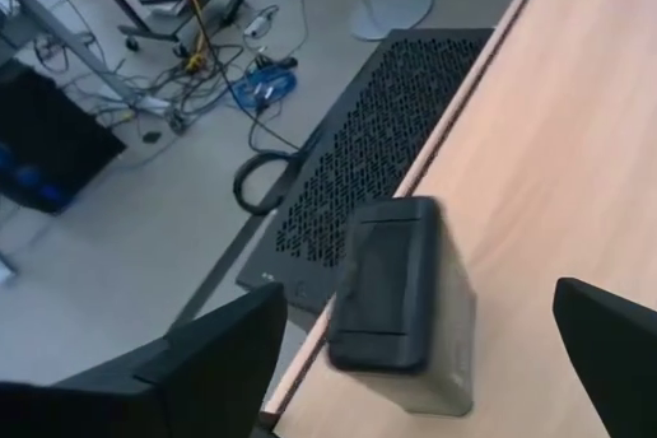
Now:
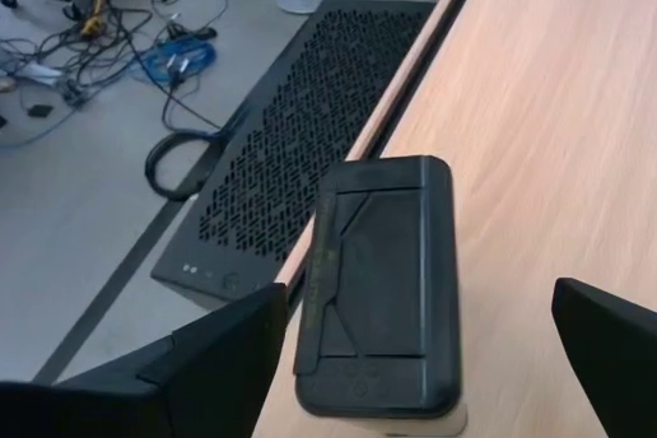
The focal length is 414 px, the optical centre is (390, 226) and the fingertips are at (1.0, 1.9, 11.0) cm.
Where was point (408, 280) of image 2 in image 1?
[401, 283]
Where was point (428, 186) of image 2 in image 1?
[422, 218]
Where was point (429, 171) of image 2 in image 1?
[424, 207]
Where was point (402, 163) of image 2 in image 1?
[405, 202]
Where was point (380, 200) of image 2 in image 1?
[388, 228]
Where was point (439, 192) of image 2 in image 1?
[431, 222]
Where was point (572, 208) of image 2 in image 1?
[587, 218]
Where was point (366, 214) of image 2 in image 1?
[377, 238]
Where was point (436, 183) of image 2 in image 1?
[428, 216]
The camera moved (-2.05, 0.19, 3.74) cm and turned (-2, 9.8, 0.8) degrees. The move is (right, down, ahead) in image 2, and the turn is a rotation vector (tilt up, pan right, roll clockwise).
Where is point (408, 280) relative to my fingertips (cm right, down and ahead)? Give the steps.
In image 1: (401, 283)
Lens distortion: small
Without the rotation = (401, 283) rotated by (2, -9.8, -0.8) degrees = (331, 269)
Disparity in x = 331 − 408 = -77 px
Pixels from centre = 331 − 390 = -59 px
Depth = (focal length × move right − pixels from centre × move ahead) ÷ disparity = (414 × (-2.05) − (-59) × 3.74) ÷ (-77) = (-848.7 − (-220.66)) ÷ (-77) = -628.04 ÷ (-77) = 8.2 cm
Right of the camera = (x − centre x) × depth ÷ focal length = (408 − 390) × 8.2 ÷ 414 = 0.4 cm
Down from the camera = (y − centre y) × depth ÷ focal length = (280 − 226) × 8.2 ÷ 414 = 1.1 cm
From the fingertips = (right, down, depth) − fingertips = (0.4, 1.1, 8.2) − (1.0, 1.9, 11.0) = (-0.6, -0.8, -2.8) cm
Is that point where the fingertips would close? maybe
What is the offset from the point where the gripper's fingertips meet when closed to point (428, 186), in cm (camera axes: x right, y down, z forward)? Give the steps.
In image 1: (422, 218)
Lens distortion: small
Without the rotation = (422, 218) rotated by (2, -9.8, -0.8) degrees = (351, 204)
Disparity in x = 351 − 428 = -77 px
Pixels from centre = 351 − 390 = -39 px
Depth = (focal length × move right − pixels from centre × move ahead) ÷ disparity = (414 × (-2.05) − (-39) × 3.74) ÷ (-77) = (-848.7 − (-145.86)) ÷ (-77) = -702.84 ÷ (-77) = 9.1 cm
Right of the camera = (x − centre x) × depth ÷ focal length = (428 − 390) × 9.1 ÷ 414 = 0.8 cm
Down from the camera = (y − centre y) × depth ÷ focal length = (186 − 226) × 9.1 ÷ 414 = -0.9 cm
From the fingertips = (right, down, depth) − fingertips = (0.8, -0.9, 9.1) − (1.0, 1.9, 11.0) = (-0.2, -2.8, -1.9) cm
Is that point where the fingertips would close? no
